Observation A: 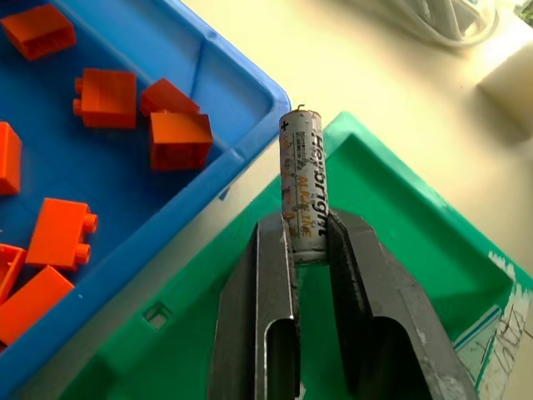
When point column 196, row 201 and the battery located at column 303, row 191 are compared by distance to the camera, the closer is the battery located at column 303, row 191.
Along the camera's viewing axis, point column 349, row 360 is 6.5 cm out.
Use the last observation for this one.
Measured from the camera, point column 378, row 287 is 6.1 cm away.
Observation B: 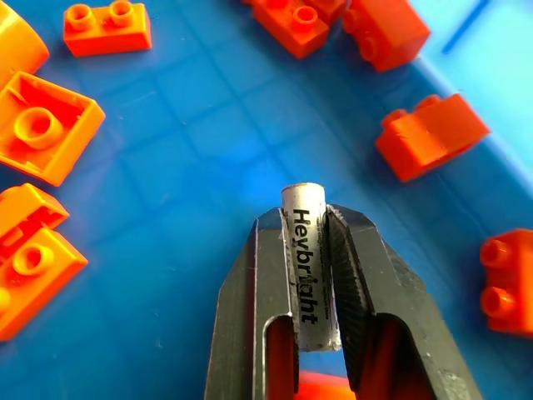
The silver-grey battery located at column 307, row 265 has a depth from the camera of 9.0 cm.
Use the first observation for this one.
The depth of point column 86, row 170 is 17.9 cm.
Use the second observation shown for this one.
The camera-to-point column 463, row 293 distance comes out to 11.2 cm.
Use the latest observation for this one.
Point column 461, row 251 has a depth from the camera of 11.6 cm.
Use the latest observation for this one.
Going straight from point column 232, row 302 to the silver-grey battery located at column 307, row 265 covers 3.1 cm.
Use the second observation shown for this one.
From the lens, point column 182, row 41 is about 13.9 cm away.
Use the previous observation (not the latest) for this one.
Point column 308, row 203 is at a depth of 9.3 cm.
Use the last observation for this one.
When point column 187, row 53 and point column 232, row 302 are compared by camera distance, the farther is point column 187, row 53.
